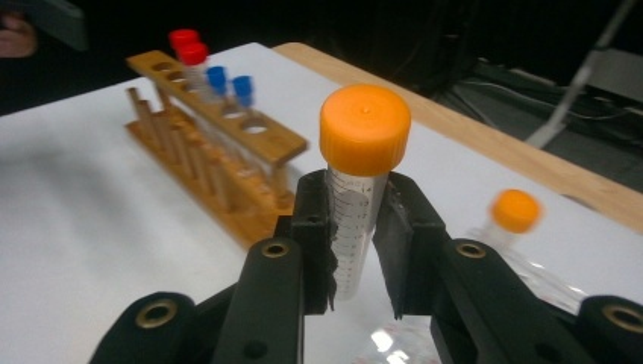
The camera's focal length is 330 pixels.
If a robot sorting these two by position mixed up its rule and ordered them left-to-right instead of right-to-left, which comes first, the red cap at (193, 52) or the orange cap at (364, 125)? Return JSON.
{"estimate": "the red cap"}
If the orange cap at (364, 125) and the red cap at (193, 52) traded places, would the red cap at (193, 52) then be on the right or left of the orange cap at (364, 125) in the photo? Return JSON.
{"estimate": "right"}
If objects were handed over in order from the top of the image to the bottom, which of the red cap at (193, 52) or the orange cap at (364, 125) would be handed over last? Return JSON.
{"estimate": "the orange cap"}
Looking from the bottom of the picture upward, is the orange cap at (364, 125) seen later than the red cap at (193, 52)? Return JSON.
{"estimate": "no"}
